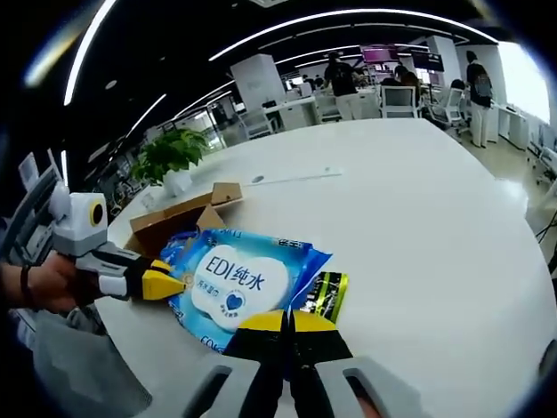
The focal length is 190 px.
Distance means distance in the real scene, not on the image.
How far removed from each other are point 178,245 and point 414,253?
395mm

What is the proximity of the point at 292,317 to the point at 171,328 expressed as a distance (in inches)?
10.84

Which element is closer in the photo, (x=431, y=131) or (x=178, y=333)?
(x=178, y=333)

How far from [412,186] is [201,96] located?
6.424 m

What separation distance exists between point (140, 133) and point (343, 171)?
21.542 ft

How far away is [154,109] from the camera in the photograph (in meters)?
4.305

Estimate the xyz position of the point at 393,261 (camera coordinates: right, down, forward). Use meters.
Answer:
(0.156, 0.069, 0.214)

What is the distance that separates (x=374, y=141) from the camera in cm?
55.5

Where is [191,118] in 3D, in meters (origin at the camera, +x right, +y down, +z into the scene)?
(-2.806, -2.953, 5.125)

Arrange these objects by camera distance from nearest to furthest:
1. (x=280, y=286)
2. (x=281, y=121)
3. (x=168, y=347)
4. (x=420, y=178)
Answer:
(x=280, y=286), (x=168, y=347), (x=420, y=178), (x=281, y=121)

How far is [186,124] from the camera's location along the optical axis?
5151mm

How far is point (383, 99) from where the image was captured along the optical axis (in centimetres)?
177.7

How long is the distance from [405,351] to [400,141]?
60.7 cm

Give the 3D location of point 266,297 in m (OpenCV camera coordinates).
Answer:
(-0.009, 0.065, 0.127)

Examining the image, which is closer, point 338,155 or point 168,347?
point 168,347

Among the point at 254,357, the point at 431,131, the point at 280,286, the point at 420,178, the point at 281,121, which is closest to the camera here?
the point at 254,357

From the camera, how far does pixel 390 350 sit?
0.127 metres

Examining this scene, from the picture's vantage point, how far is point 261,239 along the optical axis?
168mm

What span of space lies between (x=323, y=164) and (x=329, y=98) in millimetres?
2687

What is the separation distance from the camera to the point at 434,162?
35.6cm

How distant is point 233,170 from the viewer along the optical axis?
756mm

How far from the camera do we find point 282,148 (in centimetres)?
77.5

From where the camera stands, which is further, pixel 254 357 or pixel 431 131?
pixel 431 131
